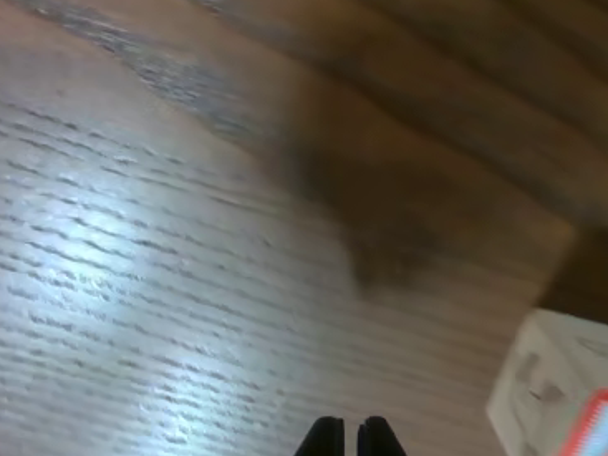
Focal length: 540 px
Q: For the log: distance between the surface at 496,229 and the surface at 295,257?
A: 1.7 in
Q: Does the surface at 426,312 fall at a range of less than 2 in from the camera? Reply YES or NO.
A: NO
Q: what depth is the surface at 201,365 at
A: 4.8 in
